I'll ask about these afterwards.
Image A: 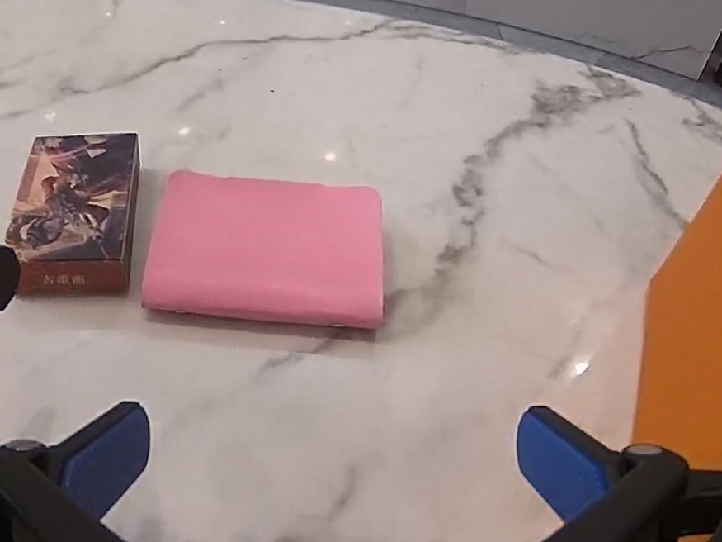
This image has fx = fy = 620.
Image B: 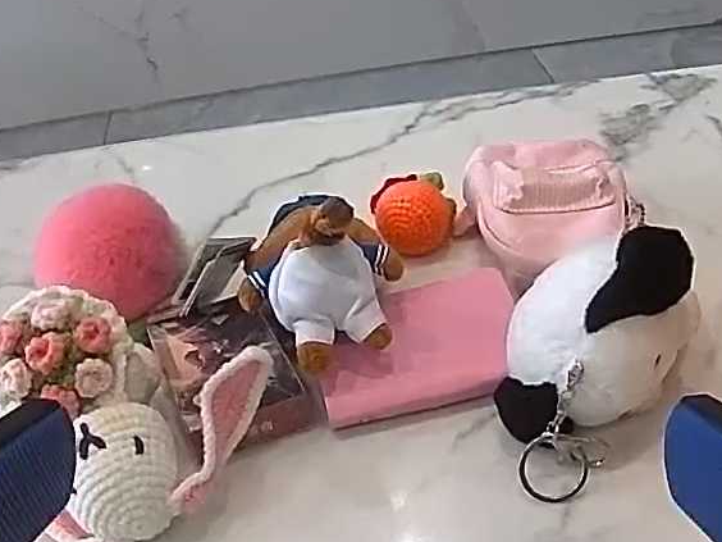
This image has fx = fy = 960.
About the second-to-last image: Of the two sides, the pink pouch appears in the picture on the left.
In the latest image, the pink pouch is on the right.
